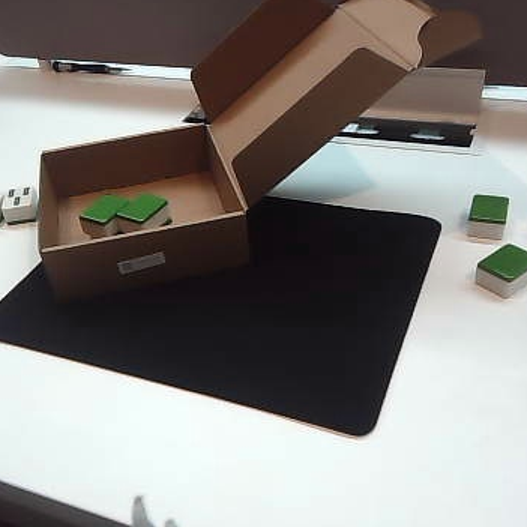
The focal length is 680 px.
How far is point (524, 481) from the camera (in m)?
0.442
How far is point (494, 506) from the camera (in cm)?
42.9
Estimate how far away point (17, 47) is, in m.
1.131
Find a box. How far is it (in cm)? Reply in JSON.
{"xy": [305, 65], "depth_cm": 69.4}
